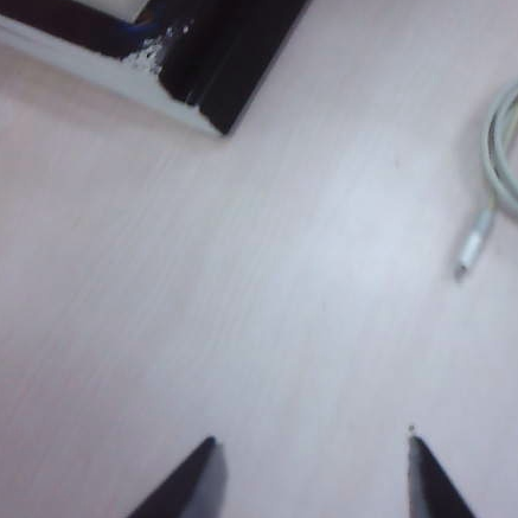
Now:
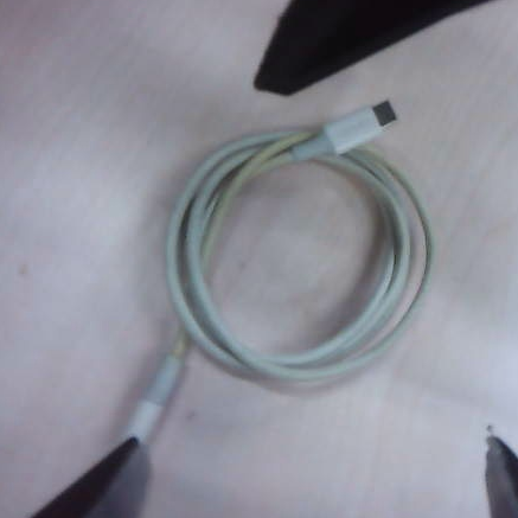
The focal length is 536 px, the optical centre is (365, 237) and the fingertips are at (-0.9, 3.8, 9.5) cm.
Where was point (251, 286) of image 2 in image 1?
out of view
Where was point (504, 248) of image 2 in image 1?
out of view
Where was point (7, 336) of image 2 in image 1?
[388, 200]
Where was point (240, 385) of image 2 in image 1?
out of view
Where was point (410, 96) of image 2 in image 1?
out of view
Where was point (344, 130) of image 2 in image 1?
out of view
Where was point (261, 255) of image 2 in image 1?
out of view
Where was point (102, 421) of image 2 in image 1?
[443, 252]
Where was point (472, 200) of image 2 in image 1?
out of view
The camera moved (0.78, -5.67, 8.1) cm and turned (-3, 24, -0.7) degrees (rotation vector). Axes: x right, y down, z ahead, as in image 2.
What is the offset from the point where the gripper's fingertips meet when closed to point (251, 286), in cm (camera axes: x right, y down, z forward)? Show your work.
Same point in image 1: out of view, so can't triangulate
Estimated depth ≈ 16.5 cm
Right of the camera = (x - centre x) * depth / focal length = (251 - 365) * 16.5 / 536 = -3.5 cm
Down from the camera = (y - centre y) * depth / focal length = (286 - 237) * 16.5 / 536 = 1.5 cm
From the fingertips = (right, down, depth) - fingertips = (-3.5, 1.5, 16.5) - (-0.9, 3.8, 9.5) = (-2.6, -2.3, 7.0) cm
Between the fingers? no
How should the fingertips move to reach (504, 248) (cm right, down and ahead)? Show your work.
Same point in image 1: out of view, so can't triangulate
Estimated depth ≈ 19.1 cm
Right of the camera = (x - centre x) * depth / focal length = (504 - 365) * 19.1 / 536 = 5.0 cm
Down from the camera = (y - centre y) * depth / focal length = (248 - 237) * 19.1 / 536 = 0.4 cm
From the fingertips = (right, down, depth) - fingertips = (5.0, 0.4, 19.1) - (-0.9, 3.8, 9.5) = (5.9, -3.4, 9.6) cm
Between the fingers? no
